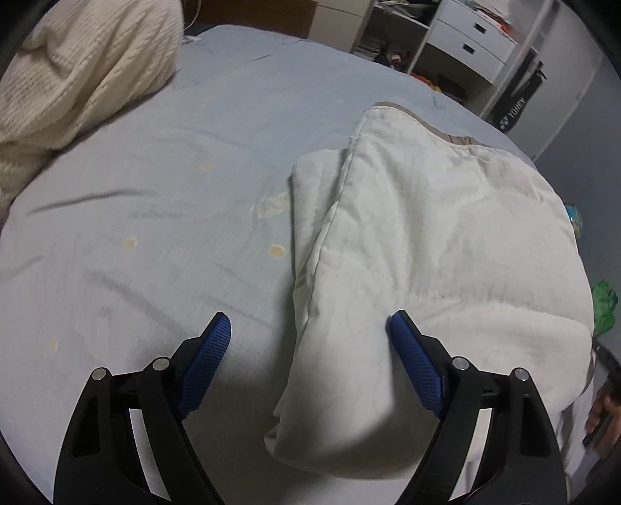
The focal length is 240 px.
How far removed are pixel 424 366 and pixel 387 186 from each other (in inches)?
4.64

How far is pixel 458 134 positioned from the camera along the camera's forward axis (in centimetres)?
48.3

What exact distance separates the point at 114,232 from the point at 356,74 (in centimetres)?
66.1

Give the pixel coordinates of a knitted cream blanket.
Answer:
[78,70]

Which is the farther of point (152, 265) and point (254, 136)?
point (254, 136)

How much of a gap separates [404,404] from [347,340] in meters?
0.042

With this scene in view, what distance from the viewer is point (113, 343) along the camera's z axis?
11.3 centimetres

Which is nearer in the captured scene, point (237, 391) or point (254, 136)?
point (237, 391)

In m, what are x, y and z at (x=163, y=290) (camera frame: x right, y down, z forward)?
(-0.103, 0.025, 0.144)

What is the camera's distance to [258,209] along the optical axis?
20.1 cm

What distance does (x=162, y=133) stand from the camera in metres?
0.240

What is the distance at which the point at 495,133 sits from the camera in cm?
63.1

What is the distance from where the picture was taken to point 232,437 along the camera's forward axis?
107mm

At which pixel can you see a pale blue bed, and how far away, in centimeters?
(155, 194), 18.5 centimeters

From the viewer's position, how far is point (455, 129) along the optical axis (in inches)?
19.49

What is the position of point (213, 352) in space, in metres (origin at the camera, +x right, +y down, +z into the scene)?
(-0.042, 0.042, 0.091)

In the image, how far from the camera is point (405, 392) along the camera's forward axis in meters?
0.089

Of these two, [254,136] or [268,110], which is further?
[268,110]

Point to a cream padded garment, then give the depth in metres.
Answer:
(439, 249), 0.136 metres

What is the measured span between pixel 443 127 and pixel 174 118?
577 millimetres
